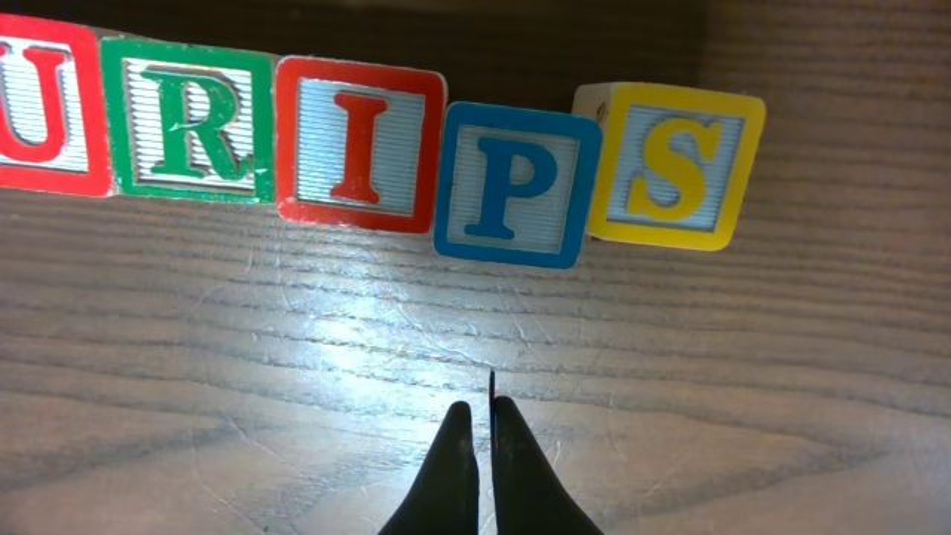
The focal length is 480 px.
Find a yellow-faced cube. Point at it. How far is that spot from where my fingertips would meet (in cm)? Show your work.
Where the fingertips would meet: pixel (469, 442), depth ≈ 9.5 cm
Yellow-faced cube: pixel (681, 131), depth ≈ 9.0 cm
Ahead = object depth - fingertip depth = 9.0 - 9.5 = -0.5 cm
Right of the fingertips ≈ 4.0 cm
Down from the fingertips ≈ -6.0 cm
Straight-line distance = √(ahead² + right² + down²) = √((-0.5)² + 4.0² + (-6.0)²) = 7.2 cm
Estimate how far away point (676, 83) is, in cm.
11.6
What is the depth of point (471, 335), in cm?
13.6
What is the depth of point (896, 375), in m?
0.143
